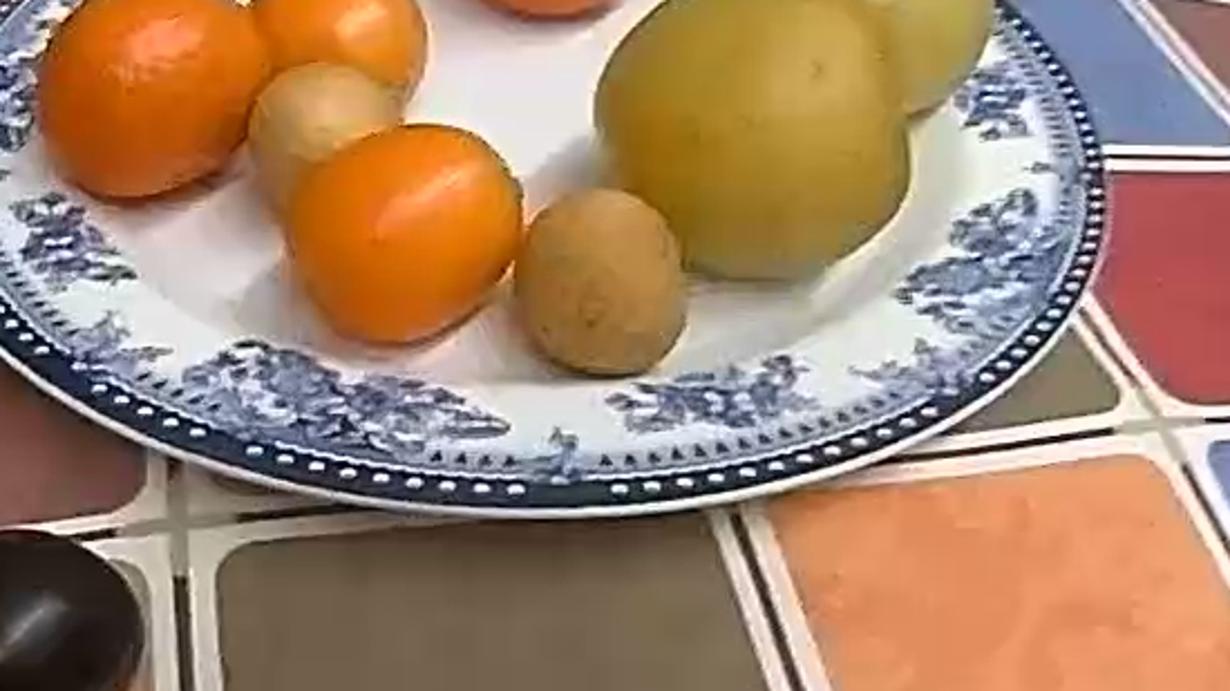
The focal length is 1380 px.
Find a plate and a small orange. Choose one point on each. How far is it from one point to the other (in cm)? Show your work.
Plate: at (162, 320), depth ≈ 19.6 cm
Small orange: at (399, 229), depth ≈ 19.0 cm
Gap in the image plane ≈ 3.8 cm
Depth gap = 19.6 - 19.0 = 0.6 cm
Total distance = √(gap in the image plane² + depth gap²) = √(3.8² + 0.6²) = 3.8 cm
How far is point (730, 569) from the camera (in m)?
0.185
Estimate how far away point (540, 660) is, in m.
0.174
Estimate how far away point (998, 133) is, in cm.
24.2
